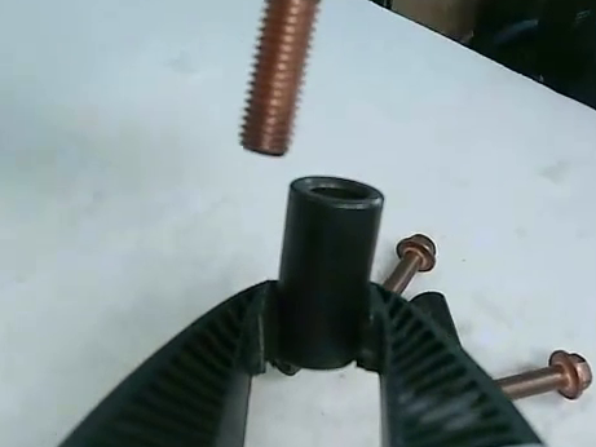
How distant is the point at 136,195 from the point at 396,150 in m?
0.154

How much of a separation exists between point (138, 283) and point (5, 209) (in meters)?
0.079

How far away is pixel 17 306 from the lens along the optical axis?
250 mm

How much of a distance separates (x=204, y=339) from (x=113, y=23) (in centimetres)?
37.7

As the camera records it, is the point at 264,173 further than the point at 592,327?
Yes

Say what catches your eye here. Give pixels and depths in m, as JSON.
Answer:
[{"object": "black sleeve", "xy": [330, 265], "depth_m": 0.109}]

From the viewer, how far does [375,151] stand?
35.1 cm

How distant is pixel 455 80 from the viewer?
42.1 cm

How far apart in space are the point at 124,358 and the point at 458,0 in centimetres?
117.2

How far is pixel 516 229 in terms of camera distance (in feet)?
1.029

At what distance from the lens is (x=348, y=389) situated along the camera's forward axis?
0.236 meters

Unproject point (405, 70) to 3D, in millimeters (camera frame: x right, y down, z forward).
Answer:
(79, -114, 425)

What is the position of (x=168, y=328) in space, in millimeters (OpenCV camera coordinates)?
(-54, 44, 249)

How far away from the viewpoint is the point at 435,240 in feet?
0.988

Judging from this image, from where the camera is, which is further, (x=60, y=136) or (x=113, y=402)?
(x=60, y=136)

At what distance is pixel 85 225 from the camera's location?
28.6 cm

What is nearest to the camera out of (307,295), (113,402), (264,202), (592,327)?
(113,402)

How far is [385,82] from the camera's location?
16.11 inches
